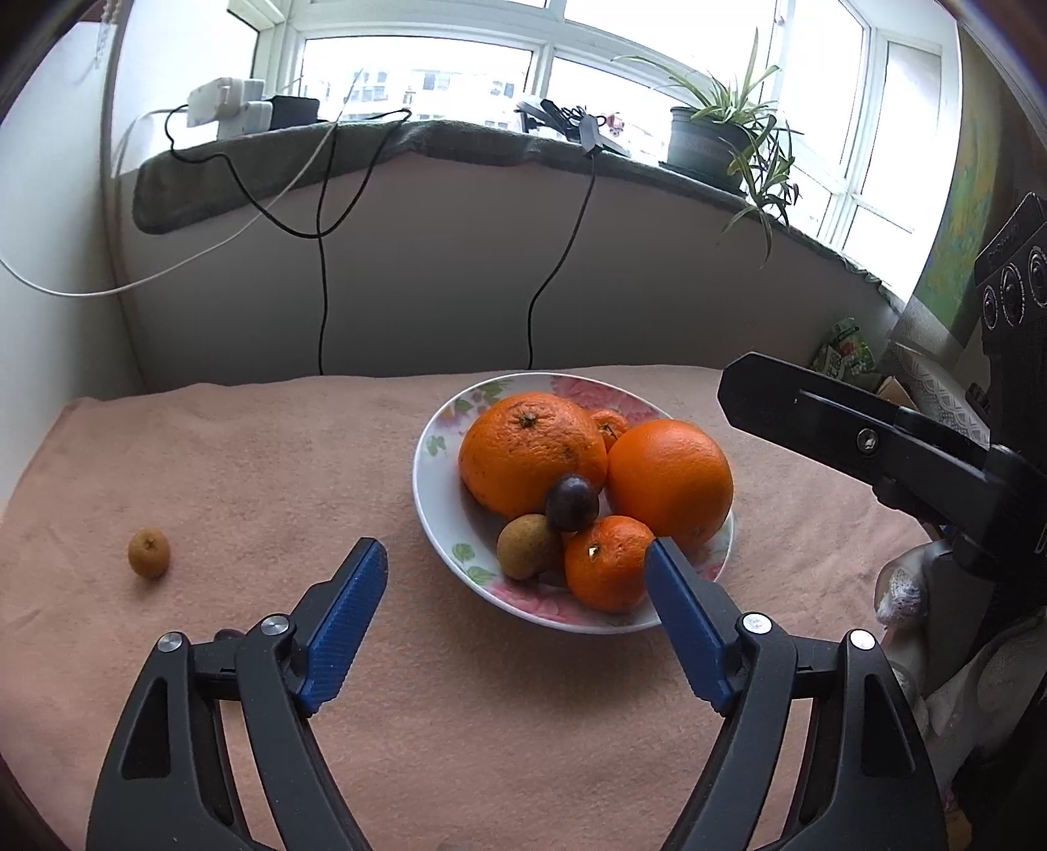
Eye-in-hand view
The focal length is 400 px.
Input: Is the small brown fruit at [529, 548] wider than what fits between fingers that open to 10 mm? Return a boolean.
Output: true
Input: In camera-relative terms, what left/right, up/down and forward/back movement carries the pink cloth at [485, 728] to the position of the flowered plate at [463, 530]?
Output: 12 mm to the left; 75 mm up; 51 mm forward
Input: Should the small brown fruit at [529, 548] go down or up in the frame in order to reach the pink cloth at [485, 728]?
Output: down
